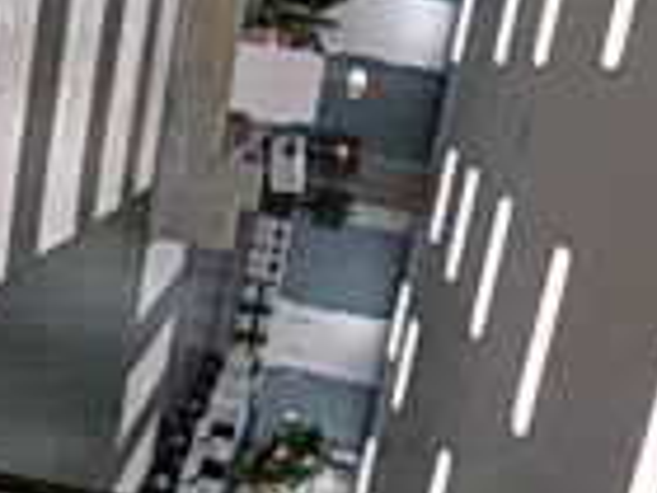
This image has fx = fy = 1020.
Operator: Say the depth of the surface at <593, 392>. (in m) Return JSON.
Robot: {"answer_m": 5.35}
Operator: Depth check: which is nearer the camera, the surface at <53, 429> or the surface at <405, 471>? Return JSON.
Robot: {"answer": "surface at <53, 429>"}
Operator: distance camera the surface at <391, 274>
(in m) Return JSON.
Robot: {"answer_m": 15.39}
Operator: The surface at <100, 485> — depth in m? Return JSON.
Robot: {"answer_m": 6.80}
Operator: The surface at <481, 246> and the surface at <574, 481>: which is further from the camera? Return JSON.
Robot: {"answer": "surface at <481, 246>"}
